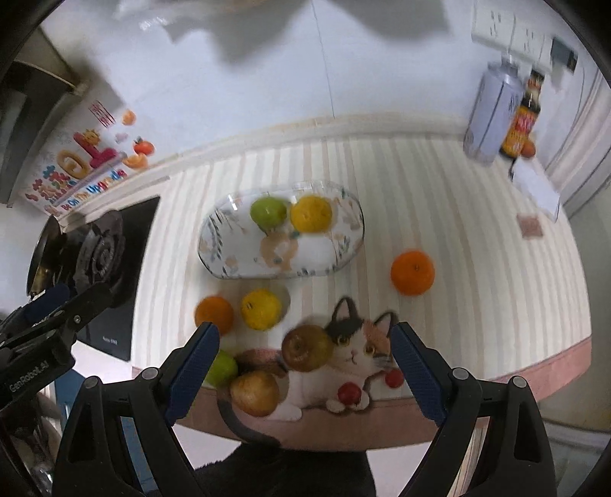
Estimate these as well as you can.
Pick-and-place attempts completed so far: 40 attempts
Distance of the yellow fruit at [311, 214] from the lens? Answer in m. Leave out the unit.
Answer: 0.32
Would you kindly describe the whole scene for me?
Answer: A wide-angle view looks down on a table with a striped covering, where several fruits are scattered and two more sit on an oval plate. A black gas stove stands to the left, and bottles stand near the wall at the back right. Black robotic gripper parts are visible along the lower edge and left side.
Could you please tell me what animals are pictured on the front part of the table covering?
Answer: Cartoon-style cats are pictured on it.
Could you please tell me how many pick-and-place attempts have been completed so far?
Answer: 40 attempts
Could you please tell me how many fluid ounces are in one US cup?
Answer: 8 fluid ounces
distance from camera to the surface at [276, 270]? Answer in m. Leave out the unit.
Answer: 0.35
